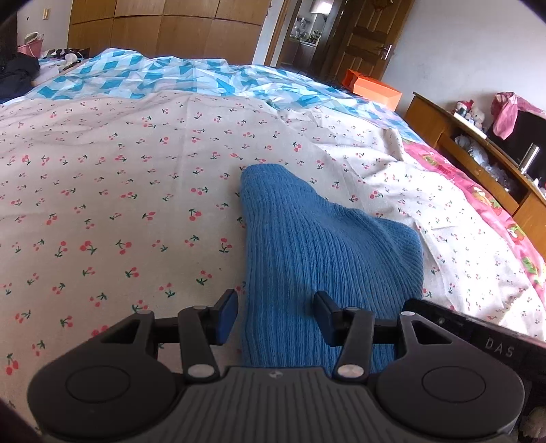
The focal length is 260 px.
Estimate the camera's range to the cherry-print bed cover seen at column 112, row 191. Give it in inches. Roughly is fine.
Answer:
It's about 9 inches away.
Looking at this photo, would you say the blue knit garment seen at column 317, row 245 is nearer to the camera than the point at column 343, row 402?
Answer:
no
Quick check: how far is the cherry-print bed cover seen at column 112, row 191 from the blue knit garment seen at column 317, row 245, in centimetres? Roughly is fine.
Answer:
That's roughly 22 centimetres.
